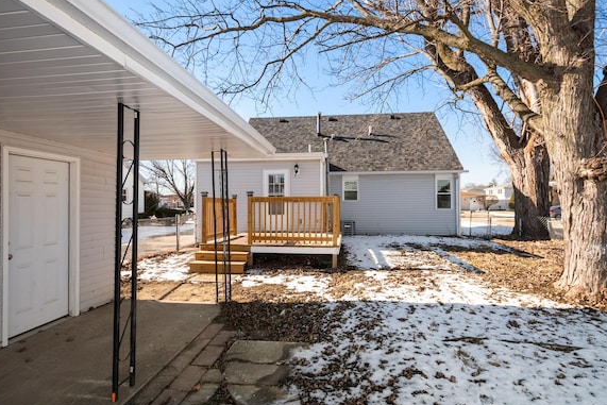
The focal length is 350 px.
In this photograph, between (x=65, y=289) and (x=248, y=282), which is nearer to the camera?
(x=65, y=289)

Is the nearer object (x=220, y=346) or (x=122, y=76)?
(x=122, y=76)

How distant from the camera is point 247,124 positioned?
4.27 meters

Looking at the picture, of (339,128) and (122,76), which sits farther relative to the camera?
(339,128)

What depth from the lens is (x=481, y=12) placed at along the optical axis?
6333 mm

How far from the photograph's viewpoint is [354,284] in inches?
244

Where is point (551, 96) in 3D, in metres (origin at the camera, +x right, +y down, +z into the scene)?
(3.61, -1.55, 5.16)

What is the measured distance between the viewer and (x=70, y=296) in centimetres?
453

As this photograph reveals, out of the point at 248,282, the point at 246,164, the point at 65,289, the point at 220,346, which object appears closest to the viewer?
the point at 220,346

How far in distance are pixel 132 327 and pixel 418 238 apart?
450 inches

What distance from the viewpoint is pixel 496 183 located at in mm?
71616

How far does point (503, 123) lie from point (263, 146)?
852cm

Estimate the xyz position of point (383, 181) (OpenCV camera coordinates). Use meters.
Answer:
(3.25, -0.87, 14.27)

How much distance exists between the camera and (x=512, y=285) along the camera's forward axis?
19.4 feet

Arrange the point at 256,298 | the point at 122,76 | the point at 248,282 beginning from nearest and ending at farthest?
the point at 122,76 → the point at 256,298 → the point at 248,282

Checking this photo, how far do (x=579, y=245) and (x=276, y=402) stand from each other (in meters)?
4.90

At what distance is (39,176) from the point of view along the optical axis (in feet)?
13.4

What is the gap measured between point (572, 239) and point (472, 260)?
3125 mm

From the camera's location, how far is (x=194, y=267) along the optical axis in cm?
737

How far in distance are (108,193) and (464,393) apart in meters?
5.25

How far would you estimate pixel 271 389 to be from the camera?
288cm

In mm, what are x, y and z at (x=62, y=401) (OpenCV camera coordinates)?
(-1859, 1529, 2598)

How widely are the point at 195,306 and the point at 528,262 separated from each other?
7189mm
